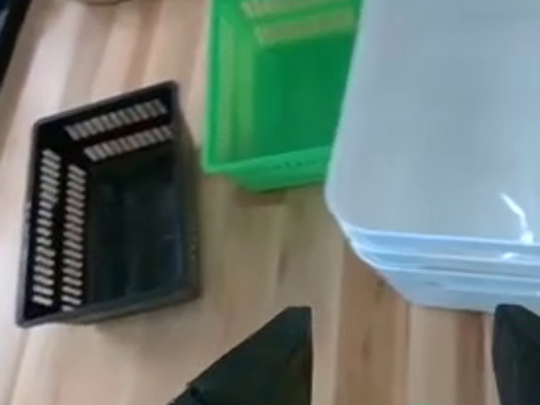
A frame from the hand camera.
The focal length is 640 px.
Q: the depth at the spot at (464, 291)?
A: Approx. 31.4 centimetres
Q: the depth at the spot at (425, 262)?
A: Approx. 28.4 centimetres
Q: the depth at the spot at (138, 240)?
A: Approx. 46.1 centimetres
Q: the depth at the spot at (140, 297)?
A: Approx. 40.1 centimetres
Q: the depth at the spot at (48, 274)?
A: Approx. 43.3 centimetres
Q: the depth at the spot at (154, 242)?
A: Approx. 45.5 centimetres
